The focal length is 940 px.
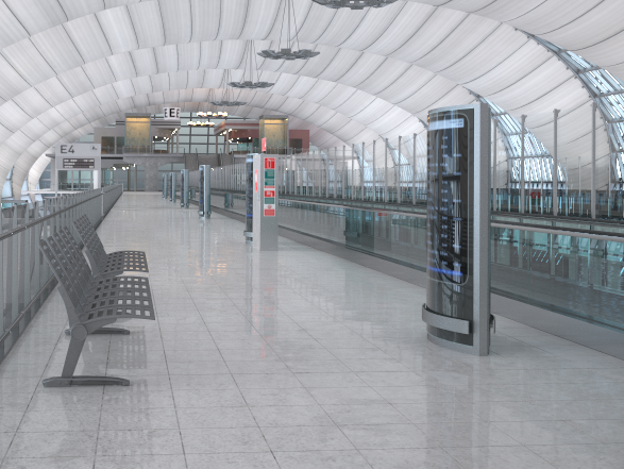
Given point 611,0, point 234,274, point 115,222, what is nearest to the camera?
point 234,274

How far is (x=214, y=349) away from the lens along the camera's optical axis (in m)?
7.26

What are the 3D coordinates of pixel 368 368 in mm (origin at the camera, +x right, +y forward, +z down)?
(382, 6645, 921)

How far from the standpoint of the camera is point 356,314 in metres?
9.34

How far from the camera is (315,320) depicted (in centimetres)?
886

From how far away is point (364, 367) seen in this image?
668cm

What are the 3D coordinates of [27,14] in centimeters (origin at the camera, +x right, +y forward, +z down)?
(-1395, 4472, -1077)

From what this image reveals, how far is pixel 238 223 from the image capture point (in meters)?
29.0

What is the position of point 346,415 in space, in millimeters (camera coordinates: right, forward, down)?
(182, 5311, 993)

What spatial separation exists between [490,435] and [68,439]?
6.99 feet

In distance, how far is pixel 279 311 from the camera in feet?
31.1

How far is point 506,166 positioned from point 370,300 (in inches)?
156

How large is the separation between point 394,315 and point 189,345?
2.59m

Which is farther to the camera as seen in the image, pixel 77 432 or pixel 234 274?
pixel 234 274

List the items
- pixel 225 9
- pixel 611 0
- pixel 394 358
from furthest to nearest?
pixel 225 9, pixel 611 0, pixel 394 358

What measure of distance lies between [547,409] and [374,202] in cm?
1381

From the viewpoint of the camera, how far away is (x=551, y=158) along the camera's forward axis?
12.0m

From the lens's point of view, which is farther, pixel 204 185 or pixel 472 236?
pixel 204 185

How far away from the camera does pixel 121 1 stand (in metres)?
48.2

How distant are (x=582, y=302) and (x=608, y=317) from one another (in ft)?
1.44

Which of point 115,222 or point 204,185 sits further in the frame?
point 204,185

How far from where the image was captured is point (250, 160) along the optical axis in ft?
63.7

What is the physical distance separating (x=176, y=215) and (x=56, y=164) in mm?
5591
